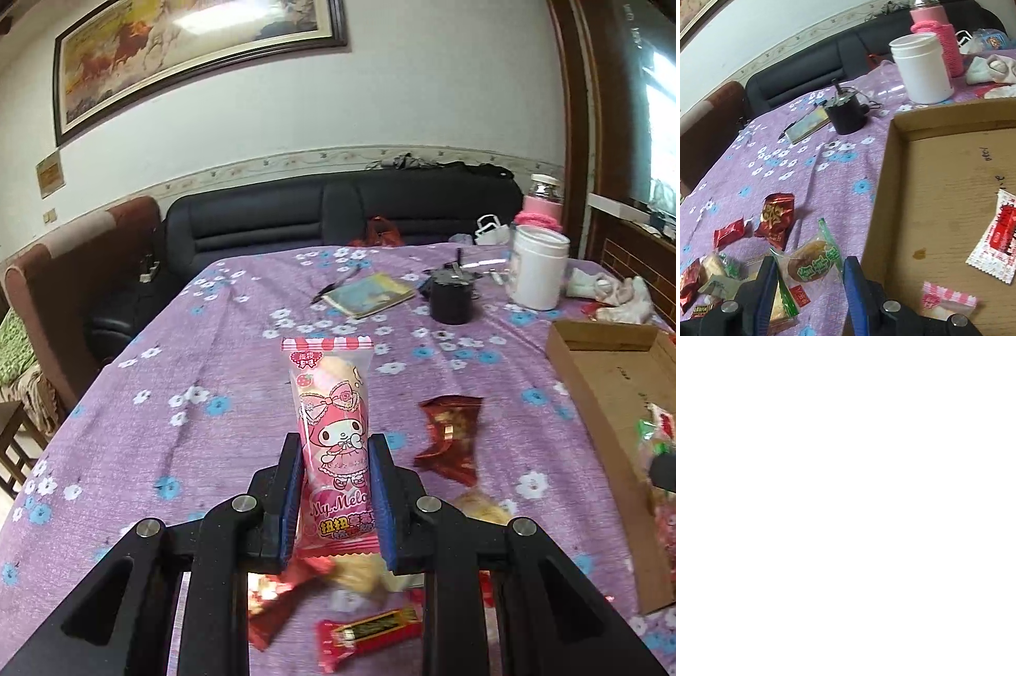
Prompt: Report the depth value at the cardboard box at (980, 175). Measure in cm.
Response: Approximately 19.9 centimeters.

Prompt: Could you tell me how far apart the cardboard box at (980, 175) and the green label at (814, 272) really are? Measure in cm.
Response: It comes to 17.9 centimeters.

Prompt: The point at (999, 192) nearer to the lens than the point at (851, 45)? Return a boolean.
Response: True

Prompt: Depth reading at the green label at (814, 272)? Measure in cm.
Response: Approximately 11.4 centimeters.

Prompt: Depth reading at the point at (906, 286)? Measure in cm.
Response: It's about 15.3 centimeters away.

Prompt: What's the extra depth of the point at (814, 108) beyond the point at (925, 206)? Measure in cm.
Response: Roughly 35.7 centimeters.

Prompt: Is the point at (966, 111) less than 60 centimeters away from where the picture was taken? Return a boolean.
Response: True

Prompt: Is the point at (768, 48) less than 300 centimeters from the camera? Return a boolean.
Response: True

